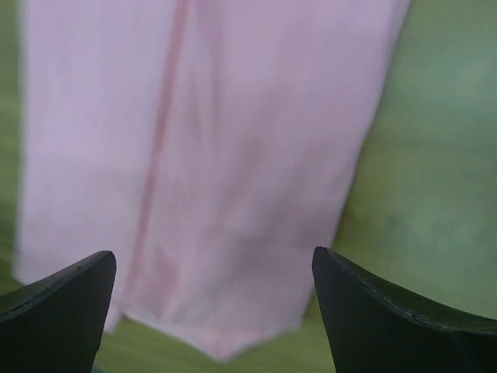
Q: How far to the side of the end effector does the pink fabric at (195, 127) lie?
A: 1.2cm to the left.
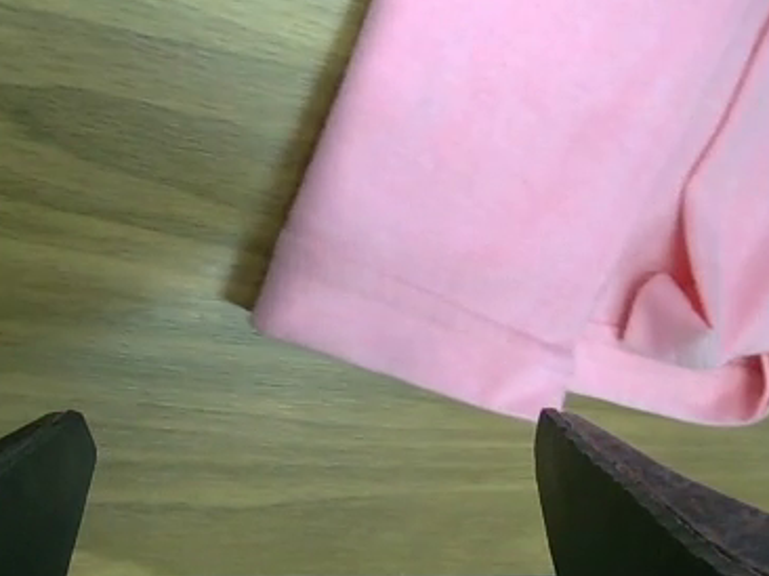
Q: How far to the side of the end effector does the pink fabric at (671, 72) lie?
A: 9.4cm to the right.
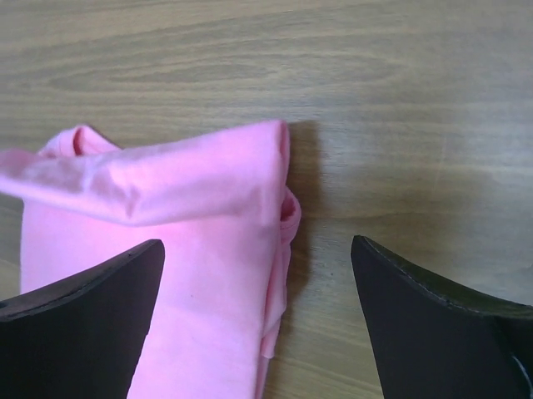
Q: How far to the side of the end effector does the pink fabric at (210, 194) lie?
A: 2.6cm to the left.
